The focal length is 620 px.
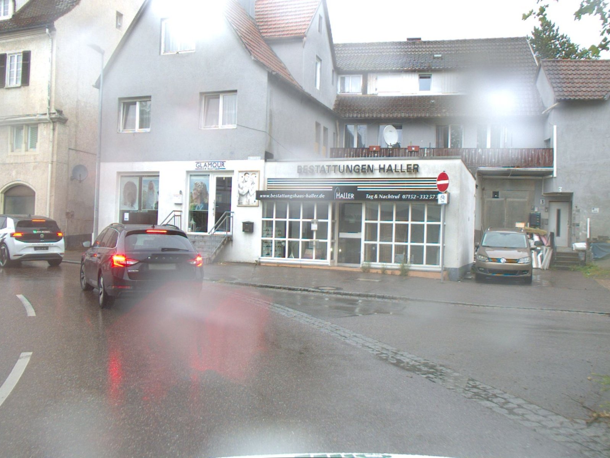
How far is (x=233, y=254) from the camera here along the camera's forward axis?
910 inches

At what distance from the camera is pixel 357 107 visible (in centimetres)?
3145

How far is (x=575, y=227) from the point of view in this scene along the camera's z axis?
28.2 metres

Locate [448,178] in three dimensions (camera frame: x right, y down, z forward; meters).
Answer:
(4.31, -1.44, 18.50)

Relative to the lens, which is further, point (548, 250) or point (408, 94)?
point (408, 94)

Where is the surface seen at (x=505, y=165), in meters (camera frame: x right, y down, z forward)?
(9.45, -2.87, 28.89)

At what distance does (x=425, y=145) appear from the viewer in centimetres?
3076

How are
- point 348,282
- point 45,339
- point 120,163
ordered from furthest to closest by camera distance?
point 120,163 > point 348,282 > point 45,339

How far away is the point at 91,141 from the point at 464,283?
18862mm

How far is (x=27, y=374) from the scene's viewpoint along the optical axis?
21.1ft

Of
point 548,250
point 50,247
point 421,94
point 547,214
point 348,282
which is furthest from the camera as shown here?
point 421,94

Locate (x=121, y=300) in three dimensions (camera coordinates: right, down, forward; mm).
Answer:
(-3082, 1147, 10370)

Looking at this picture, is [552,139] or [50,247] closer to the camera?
[50,247]

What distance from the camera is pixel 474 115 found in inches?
1170

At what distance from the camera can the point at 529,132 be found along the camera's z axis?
97.5 ft

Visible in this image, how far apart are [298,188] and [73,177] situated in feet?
37.7

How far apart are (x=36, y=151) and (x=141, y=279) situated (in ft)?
65.2

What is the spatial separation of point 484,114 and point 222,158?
13752 mm

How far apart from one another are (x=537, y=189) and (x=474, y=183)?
19.9 ft

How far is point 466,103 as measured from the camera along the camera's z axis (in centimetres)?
3060

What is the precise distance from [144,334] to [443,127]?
27.7 meters

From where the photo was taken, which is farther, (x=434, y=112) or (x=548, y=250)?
(x=434, y=112)

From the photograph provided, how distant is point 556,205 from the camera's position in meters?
29.7
